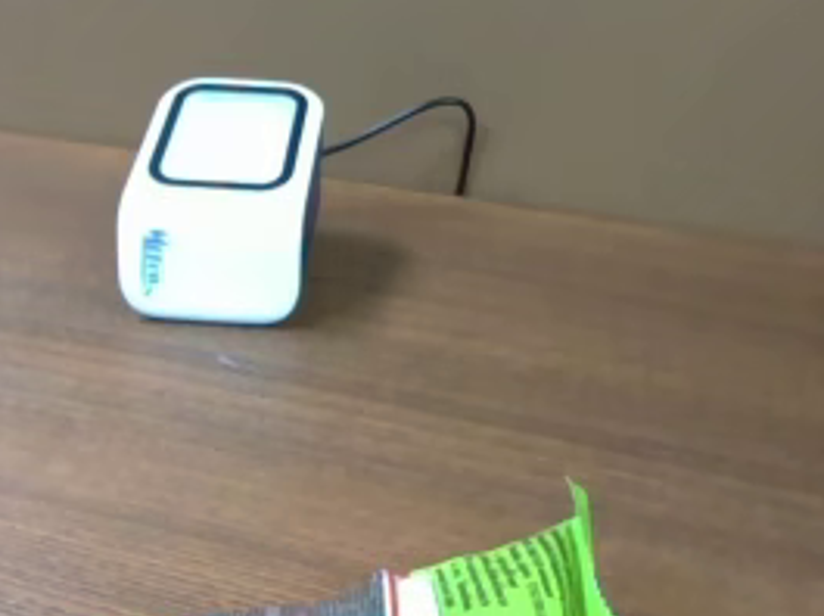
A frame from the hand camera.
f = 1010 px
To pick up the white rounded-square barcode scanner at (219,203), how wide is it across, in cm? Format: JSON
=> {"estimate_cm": 9.3}
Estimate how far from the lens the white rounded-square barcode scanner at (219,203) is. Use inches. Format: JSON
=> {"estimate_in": 19.0}
